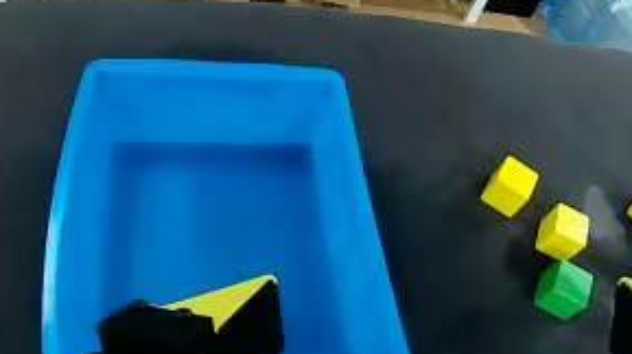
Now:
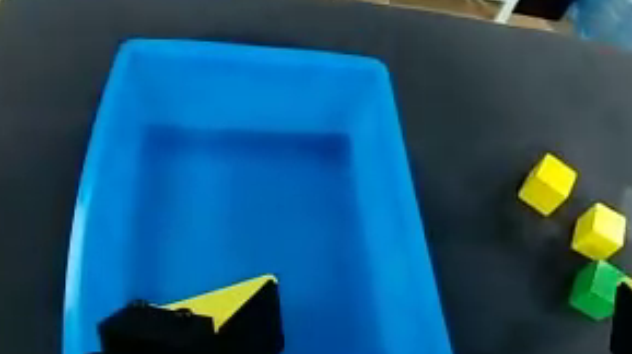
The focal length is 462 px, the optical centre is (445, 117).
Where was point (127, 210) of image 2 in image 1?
[101, 226]
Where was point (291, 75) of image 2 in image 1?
[252, 89]
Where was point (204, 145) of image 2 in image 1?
[171, 159]
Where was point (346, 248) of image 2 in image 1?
[311, 255]
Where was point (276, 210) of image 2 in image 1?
[242, 221]
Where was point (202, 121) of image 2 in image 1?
[169, 135]
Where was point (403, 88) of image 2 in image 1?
[365, 95]
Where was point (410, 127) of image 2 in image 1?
[371, 134]
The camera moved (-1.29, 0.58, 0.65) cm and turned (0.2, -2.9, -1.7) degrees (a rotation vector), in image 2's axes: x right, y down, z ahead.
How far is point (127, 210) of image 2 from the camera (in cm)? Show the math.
Same point in image 1: (101, 226)
Lens distortion: too large to triangulate
Estimated depth ≈ 21.8 cm
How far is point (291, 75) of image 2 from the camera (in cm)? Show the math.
Same point in image 1: (252, 89)
Lens distortion: too large to triangulate
Estimated depth ≈ 27.1 cm
